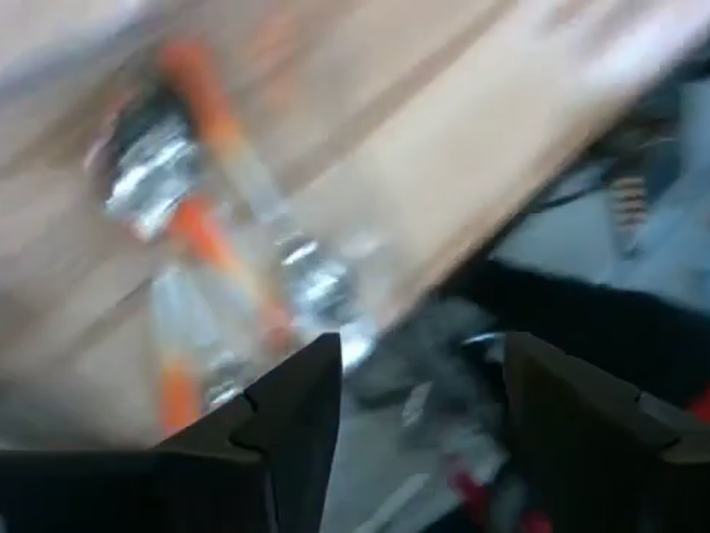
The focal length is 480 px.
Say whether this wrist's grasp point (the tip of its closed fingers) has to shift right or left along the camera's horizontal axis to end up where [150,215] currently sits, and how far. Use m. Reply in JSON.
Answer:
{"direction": "left", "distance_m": 0.114}

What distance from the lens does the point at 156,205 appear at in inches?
9.18

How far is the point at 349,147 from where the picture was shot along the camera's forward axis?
0.279m

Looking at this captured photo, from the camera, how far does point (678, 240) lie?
7.481 feet

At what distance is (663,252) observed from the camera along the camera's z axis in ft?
7.377

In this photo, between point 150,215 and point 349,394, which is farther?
point 349,394

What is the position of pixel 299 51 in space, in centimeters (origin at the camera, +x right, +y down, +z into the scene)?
(-2.8, -10.9, 24.5)

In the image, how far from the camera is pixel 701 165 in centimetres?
213.2

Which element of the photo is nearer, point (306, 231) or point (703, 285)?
point (306, 231)

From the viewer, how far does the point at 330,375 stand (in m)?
0.087

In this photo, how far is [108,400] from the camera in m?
0.263

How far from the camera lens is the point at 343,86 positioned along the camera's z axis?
263 millimetres

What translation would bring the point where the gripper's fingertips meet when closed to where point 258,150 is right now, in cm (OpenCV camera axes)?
(-6.6, -8.0, 14.4)

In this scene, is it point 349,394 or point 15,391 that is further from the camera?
point 349,394

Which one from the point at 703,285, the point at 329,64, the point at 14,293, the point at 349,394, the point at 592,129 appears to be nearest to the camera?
the point at 14,293

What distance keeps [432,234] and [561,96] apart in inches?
5.64

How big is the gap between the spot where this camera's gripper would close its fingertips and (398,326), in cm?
24.6

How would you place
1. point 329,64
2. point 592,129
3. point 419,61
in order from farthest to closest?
point 592,129 > point 419,61 > point 329,64

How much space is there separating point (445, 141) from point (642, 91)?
0.212 meters

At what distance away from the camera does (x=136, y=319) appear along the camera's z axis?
254 mm

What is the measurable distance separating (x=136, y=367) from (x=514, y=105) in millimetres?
290

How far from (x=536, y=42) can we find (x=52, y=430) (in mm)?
369

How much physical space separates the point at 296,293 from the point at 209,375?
70mm

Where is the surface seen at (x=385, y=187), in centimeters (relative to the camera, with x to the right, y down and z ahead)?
(1.9, -5.0, 30.1)

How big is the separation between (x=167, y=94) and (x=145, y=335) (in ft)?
0.406

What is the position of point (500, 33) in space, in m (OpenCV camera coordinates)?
(0.093, -0.148, 0.300)

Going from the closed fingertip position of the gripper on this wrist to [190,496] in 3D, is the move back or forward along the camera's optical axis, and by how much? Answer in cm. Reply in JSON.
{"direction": "back", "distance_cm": 7.0}
